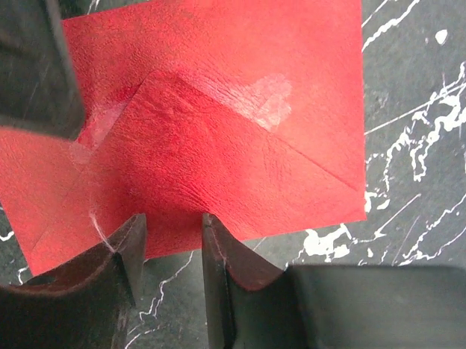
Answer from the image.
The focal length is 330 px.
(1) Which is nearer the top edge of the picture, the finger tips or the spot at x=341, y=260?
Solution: The finger tips are nearer the top of the picture than the spot at x=341, y=260.
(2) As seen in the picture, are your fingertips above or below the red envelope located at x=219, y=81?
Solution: In the picture, the fingertips are below the red envelope located at x=219, y=81.
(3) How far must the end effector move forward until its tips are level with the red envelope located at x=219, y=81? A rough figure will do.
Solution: Something like 3 cm.
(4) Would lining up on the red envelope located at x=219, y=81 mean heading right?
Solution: Yep
